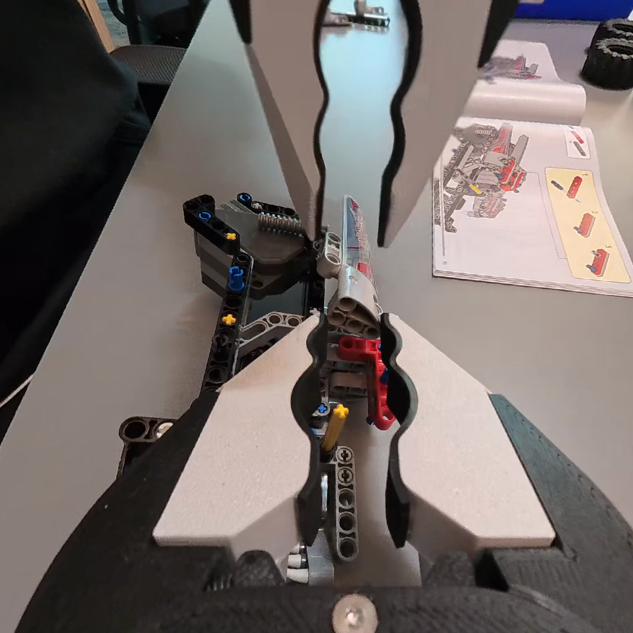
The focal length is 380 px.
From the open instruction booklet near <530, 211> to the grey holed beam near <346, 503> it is 243 mm.
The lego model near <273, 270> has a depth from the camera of 179 mm.
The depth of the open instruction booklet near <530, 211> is 267 mm.
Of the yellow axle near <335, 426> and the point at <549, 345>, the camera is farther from the point at <549, 345>.
